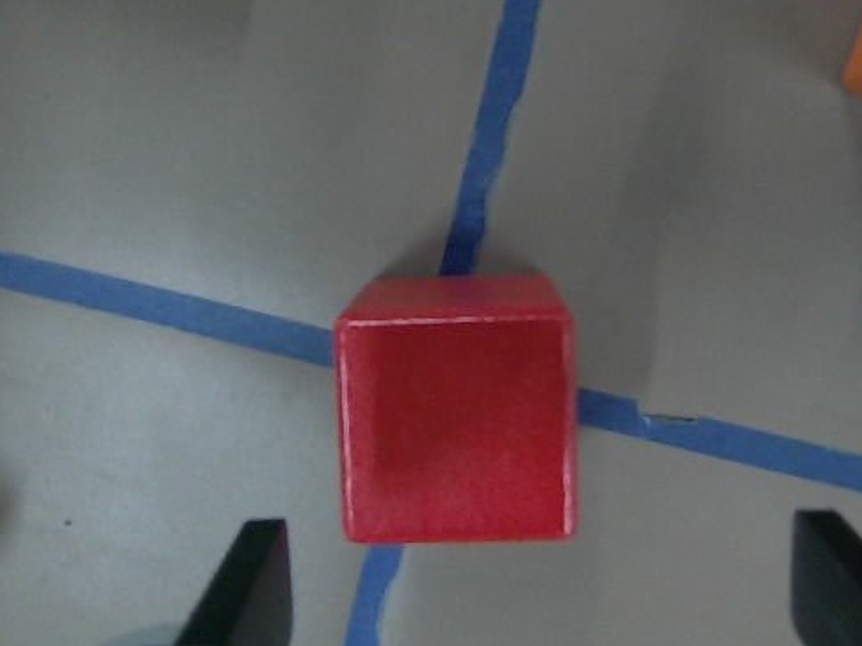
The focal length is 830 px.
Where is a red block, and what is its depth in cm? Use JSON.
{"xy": [456, 376], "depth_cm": 17.0}
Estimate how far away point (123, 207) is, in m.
0.216
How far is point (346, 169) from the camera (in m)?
0.214
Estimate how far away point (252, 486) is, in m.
0.223
